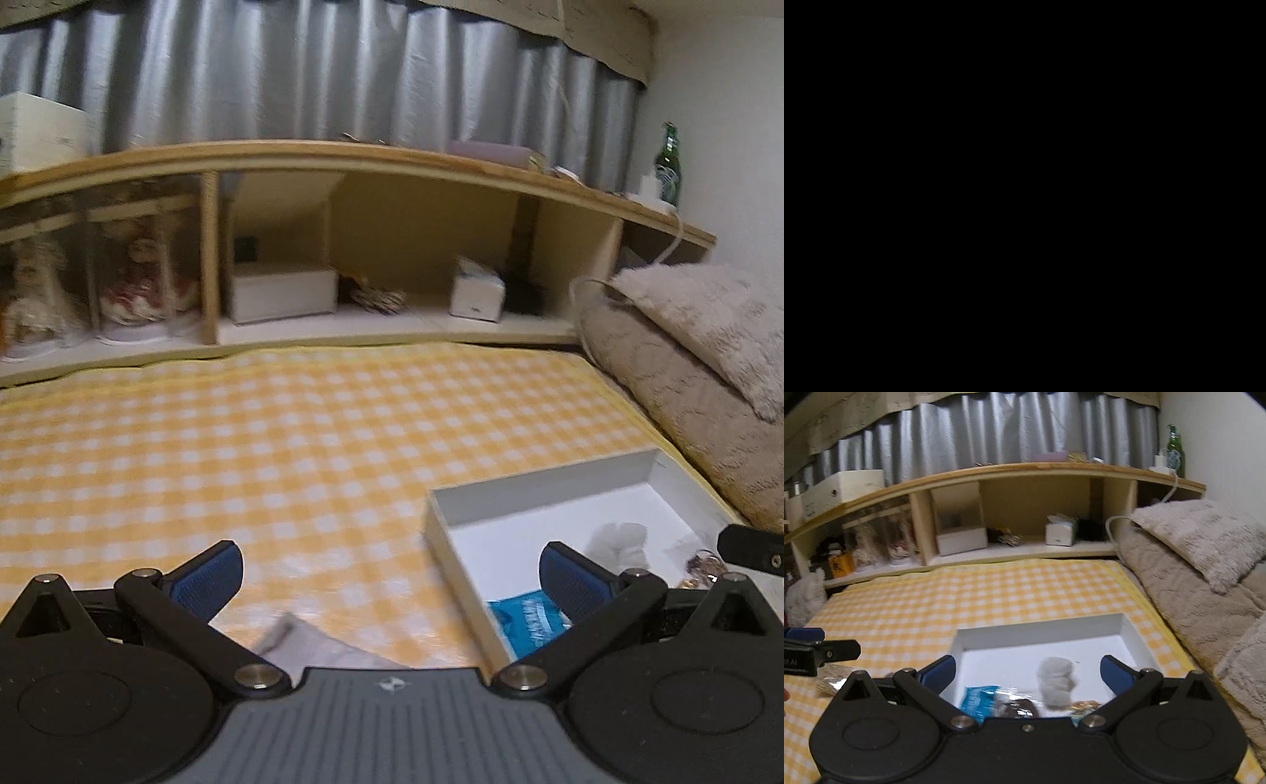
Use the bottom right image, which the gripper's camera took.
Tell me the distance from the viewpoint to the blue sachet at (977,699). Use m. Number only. 0.291
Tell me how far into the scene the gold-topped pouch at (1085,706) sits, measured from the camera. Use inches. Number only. 10.1
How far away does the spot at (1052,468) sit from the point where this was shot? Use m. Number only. 0.556
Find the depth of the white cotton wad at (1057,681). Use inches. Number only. 11.7
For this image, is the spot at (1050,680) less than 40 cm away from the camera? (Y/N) Y.
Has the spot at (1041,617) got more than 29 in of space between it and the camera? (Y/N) N.
